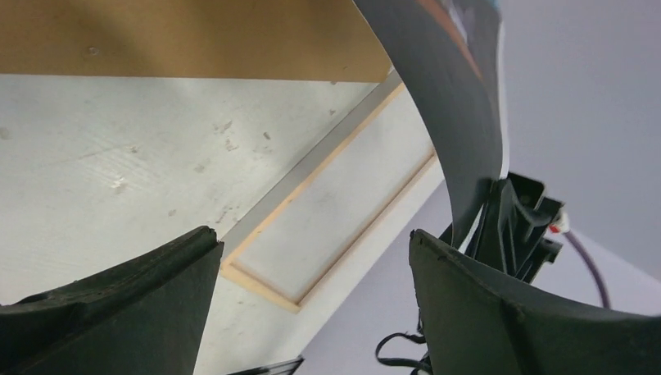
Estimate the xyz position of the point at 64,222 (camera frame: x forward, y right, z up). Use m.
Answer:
(0.235, -0.181, -0.024)

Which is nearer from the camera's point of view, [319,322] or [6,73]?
[6,73]

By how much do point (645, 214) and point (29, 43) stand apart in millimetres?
906

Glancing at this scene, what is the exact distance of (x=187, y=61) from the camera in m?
0.233

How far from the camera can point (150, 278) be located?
0.296 ft

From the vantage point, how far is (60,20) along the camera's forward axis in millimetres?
171

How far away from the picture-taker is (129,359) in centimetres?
8.1

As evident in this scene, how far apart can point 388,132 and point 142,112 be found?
1.236 ft

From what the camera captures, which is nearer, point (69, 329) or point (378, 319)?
point (69, 329)

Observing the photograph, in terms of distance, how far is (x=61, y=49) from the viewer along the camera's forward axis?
17.8 cm

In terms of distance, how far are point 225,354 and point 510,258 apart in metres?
0.492

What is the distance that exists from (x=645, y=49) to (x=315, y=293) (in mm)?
614

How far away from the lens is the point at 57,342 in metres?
0.059

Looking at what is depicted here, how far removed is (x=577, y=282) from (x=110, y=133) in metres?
1.035

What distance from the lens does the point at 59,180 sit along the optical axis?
8.55 inches

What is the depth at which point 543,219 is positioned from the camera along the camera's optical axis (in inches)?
11.17

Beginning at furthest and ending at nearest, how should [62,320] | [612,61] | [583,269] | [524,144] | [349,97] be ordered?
[583,269], [524,144], [612,61], [349,97], [62,320]

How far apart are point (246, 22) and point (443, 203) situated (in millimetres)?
887

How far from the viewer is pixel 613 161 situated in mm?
620

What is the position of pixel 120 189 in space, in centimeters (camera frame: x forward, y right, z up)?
(25.4, -15.3, -0.1)

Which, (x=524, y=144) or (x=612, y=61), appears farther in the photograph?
(x=524, y=144)

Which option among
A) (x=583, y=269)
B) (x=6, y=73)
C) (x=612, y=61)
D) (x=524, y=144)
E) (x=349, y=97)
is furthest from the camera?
(x=583, y=269)

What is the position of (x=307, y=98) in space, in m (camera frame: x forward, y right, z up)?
(0.352, -0.023, 0.087)
